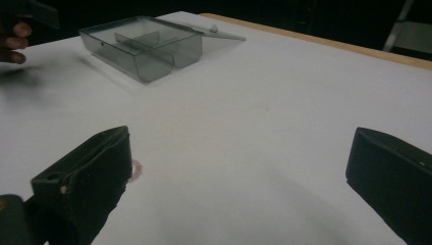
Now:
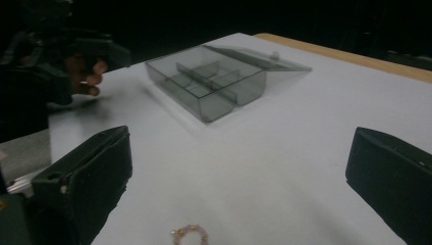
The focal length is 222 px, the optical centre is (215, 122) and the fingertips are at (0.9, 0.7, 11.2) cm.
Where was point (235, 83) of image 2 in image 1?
[171, 43]
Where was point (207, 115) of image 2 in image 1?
[145, 76]
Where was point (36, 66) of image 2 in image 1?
out of view
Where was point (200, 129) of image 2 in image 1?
[138, 89]
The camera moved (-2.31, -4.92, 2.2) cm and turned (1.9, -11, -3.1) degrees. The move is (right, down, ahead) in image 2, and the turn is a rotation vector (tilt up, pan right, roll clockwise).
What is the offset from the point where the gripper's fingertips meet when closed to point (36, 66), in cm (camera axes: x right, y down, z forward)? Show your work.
Match in image 1: out of view, so can't triangulate
Depth ≈ 23.9 cm
Right of the camera ≈ -19.5 cm
Down from the camera ≈ -6.0 cm
From the fingertips = (right, down, depth) - fingertips = (-19.5, -6.0, 23.9) - (0.9, 0.7, 11.2) = (-20.4, -6.7, 12.7) cm
Between the fingers? no
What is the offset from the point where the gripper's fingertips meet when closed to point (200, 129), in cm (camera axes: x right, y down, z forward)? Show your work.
Match in image 1: (138, 89)
Lens distortion: small
With the camera's turn undone = (138, 89) rotated by (-1.9, 11, 3.1) degrees = (185, 95)
Disparity in y = 95 - 129 = -34 px
Pixels from centre = 95 - 122 = -27 px
Depth = (focal length · move down - pixels from centre · move ahead) / disparity = (222 · (-4.92) - (-27) · 2.2) / (-34) = (-1092.24 - (-59.4)) / (-34) = -1032.84 / (-34) = 30.4 cm
Right of the camera = (x - centre x) · depth / focal length = (200 - 215) · 30.4 / 222 = -2.1 cm
Down from the camera = (y - centre y) · depth / focal length = (129 - 122) · 30.4 / 222 = 1.0 cm
From the fingertips = (right, down, depth) - fingertips = (-2.1, 1.0, 30.4) - (0.9, 0.7, 11.2) = (-3.0, 0.3, 19.2) cm
Between the fingers? no
